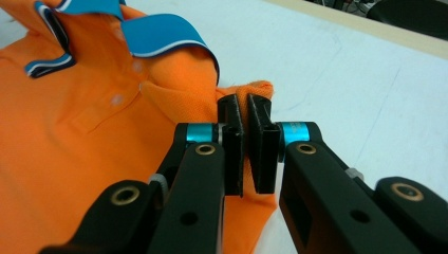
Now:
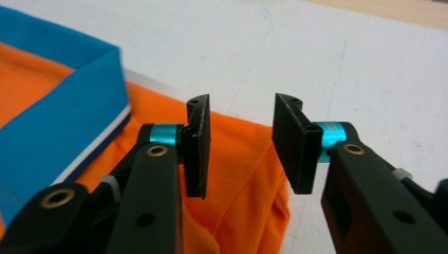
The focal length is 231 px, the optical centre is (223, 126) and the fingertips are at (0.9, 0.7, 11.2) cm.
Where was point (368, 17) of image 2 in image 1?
[421, 53]
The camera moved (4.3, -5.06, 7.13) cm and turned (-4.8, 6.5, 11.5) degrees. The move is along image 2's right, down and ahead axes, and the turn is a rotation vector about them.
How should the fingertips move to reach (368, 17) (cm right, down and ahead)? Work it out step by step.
Match in image 1: (421, 53)
Lens distortion: small
With the camera's turn undone = (421, 53) rotated by (4.8, -6.5, -11.5) degrees = (367, 4)
Disparity in y = 4 − 17 = -13 px
Pixels from centre = 4 − 126 = -122 px
Depth = (focal length × move down − pixels from centre × move ahead) / disparity = (231 × (-5.06) − (-122) × 7.13) / (-13) = (-1168.86 − (-869.86)) / (-13) = -299 / (-13) = 23.0 cm
Right of the camera ≈ 14.6 cm
Down from the camera ≈ -11.1 cm
From the fingertips = (right, down, depth) − fingertips = (14.6, -11.1, 23.0) − (0.9, 0.7, 11.2) = (13.7, -11.8, 11.8) cm
Would the fingertips close on that exact spot? no
